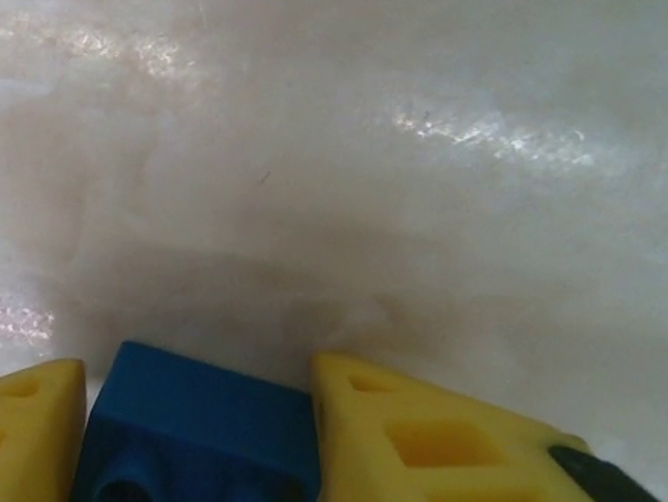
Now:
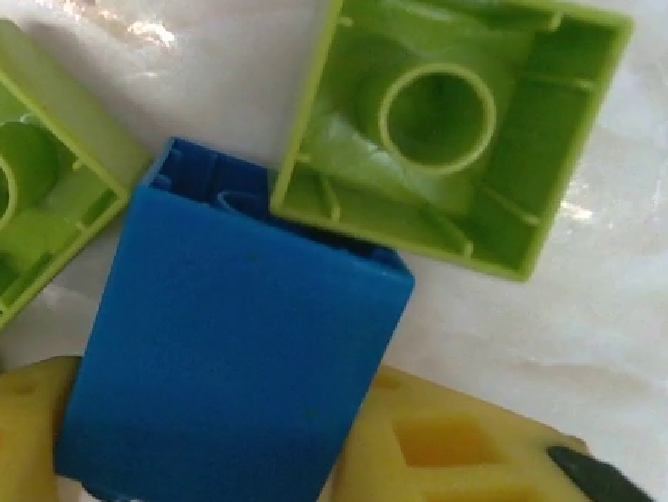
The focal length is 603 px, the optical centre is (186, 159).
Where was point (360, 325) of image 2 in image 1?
moved
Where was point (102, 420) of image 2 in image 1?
moved
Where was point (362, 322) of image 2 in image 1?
moved
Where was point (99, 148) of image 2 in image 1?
out of view
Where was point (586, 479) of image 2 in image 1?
on the gripper
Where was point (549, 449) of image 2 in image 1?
on the gripper
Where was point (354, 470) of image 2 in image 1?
on the gripper
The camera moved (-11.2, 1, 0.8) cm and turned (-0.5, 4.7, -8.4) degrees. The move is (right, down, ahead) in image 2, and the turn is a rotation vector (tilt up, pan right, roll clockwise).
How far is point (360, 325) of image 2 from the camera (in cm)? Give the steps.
In image 1: it moved, so can't triangulate
Estimated depth ≈ 6.6 cm
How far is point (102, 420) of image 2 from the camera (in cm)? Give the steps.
In image 1: it moved, so can't triangulate
Estimated depth ≈ 7.2 cm
